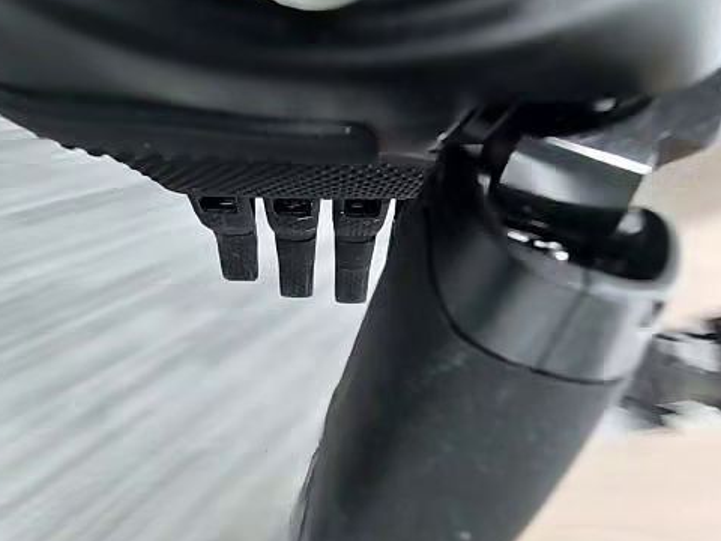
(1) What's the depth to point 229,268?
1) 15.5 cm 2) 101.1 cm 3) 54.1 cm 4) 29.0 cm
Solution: 1) 15.5 cm
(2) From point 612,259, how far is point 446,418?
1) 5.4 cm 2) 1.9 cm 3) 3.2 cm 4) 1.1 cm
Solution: 3) 3.2 cm
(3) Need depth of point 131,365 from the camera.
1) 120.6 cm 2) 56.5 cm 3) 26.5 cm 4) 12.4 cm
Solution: 2) 56.5 cm
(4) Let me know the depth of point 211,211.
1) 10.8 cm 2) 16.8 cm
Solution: 1) 10.8 cm
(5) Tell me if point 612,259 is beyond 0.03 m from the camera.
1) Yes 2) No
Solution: 1) Yes
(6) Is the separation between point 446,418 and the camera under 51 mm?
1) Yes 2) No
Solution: 2) No
